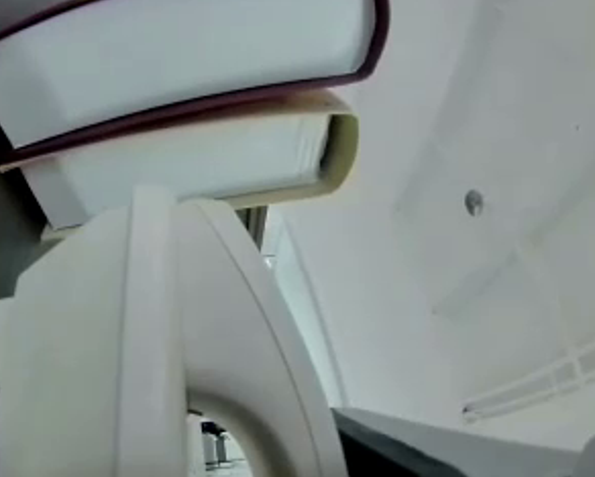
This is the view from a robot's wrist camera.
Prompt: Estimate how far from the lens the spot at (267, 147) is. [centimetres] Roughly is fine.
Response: The z-distance from the camera to the spot at (267, 147) is 14 centimetres.

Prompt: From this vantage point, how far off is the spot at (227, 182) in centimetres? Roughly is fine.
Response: Relative to the camera, the spot at (227, 182) sits at a depth of 14 centimetres.

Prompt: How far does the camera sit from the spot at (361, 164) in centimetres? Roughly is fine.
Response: In camera coordinates, the spot at (361, 164) has a depth of 508 centimetres.

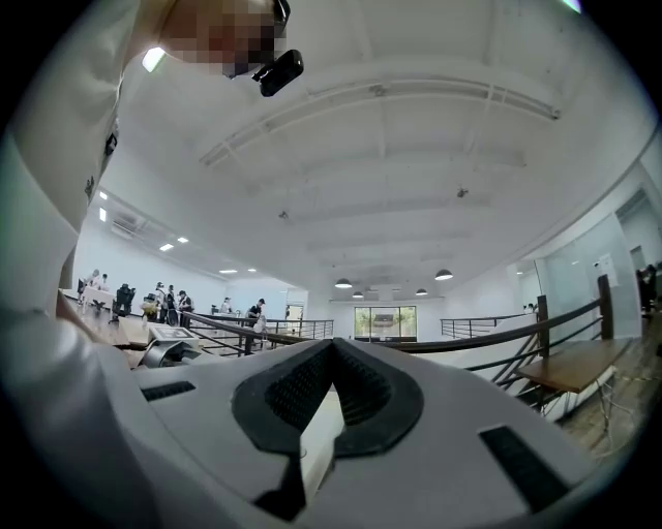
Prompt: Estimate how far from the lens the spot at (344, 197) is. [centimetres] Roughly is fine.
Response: The z-distance from the camera to the spot at (344, 197) is 343 centimetres.

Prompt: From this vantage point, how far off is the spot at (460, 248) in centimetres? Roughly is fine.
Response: Relative to the camera, the spot at (460, 248) sits at a depth of 468 centimetres.

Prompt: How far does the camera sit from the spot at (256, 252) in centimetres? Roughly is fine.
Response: In camera coordinates, the spot at (256, 252) has a depth of 386 centimetres.

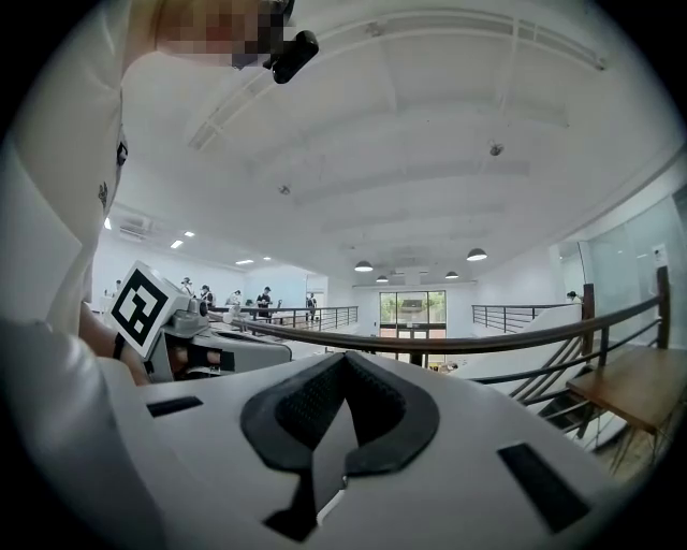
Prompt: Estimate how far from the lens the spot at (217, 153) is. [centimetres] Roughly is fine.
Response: The z-distance from the camera to the spot at (217, 153) is 201 centimetres.

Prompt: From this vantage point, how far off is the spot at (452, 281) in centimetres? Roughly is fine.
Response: Relative to the camera, the spot at (452, 281) sits at a depth of 684 centimetres.

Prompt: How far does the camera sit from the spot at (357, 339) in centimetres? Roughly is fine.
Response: In camera coordinates, the spot at (357, 339) has a depth of 88 centimetres.

